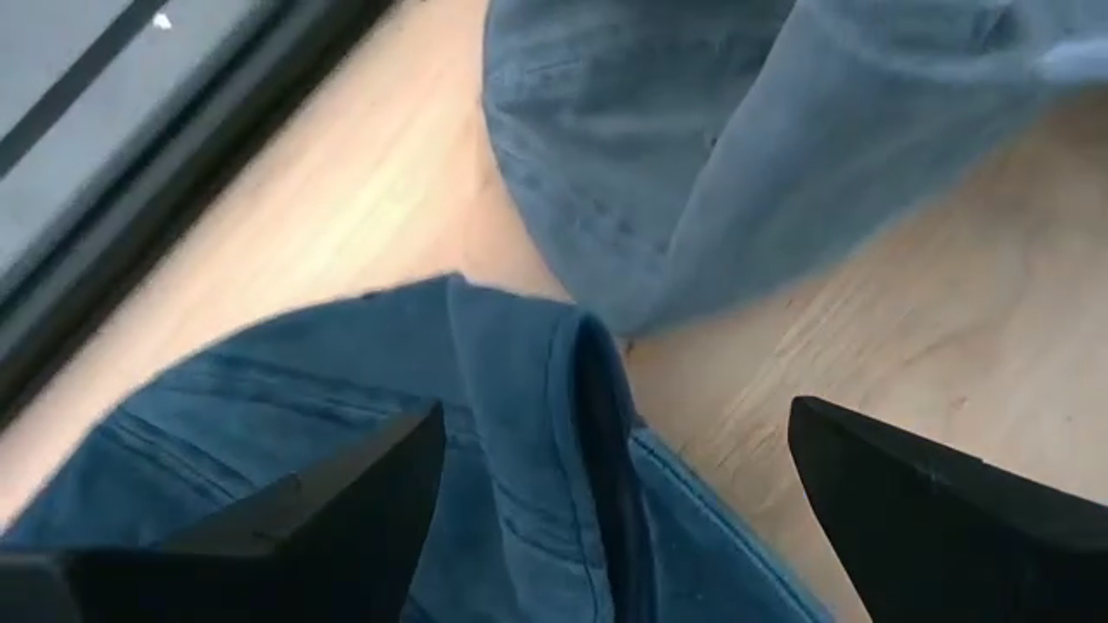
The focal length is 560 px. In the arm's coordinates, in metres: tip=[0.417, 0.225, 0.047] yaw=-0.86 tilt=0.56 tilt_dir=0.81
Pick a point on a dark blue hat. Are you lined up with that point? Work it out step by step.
Dark blue hat: at (518, 468)
Going straight down, the gripper lands at: (609, 416)
Offset right in the picture ~ -0.018 m
Offset up in the picture ~ -0.011 m
Picture right, in the arm's axes = (cos(yaw), sin(yaw)) = (cos(-0.86), sin(-0.86)) = (0.652, -0.758)
Picture up, in the arm's axes = (-sin(yaw), cos(yaw)) = (0.758, 0.652)
Move = offset right * picture right + offset up * picture up = -0.018 * (0.652, -0.758) + (-0.011) * (0.758, 0.652) = (-0.020, 0.006) m
Goal = tip + move = (0.417, 0.225) + (-0.020, 0.006) = (0.397, 0.231) m
Distance to move = sqrt((-0.020)**2 + 0.006**2) = 0.021 m
Lined up (within 0.02 m)? 0.021 >= 0.02, so no
